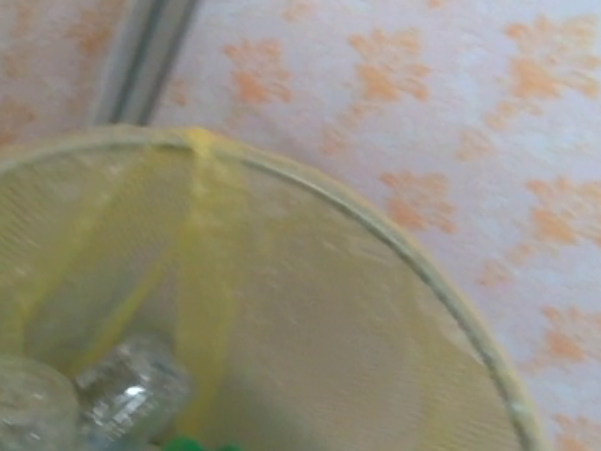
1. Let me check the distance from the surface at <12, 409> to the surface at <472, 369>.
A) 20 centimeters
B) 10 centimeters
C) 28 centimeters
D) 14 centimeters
A
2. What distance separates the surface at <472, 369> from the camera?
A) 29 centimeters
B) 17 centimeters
A
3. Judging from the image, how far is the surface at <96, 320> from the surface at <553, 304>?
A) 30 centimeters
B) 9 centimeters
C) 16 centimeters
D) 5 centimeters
A
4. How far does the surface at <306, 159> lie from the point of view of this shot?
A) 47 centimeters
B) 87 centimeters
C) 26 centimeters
A
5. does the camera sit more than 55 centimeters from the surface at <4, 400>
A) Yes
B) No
B
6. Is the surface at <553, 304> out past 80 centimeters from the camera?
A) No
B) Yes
A
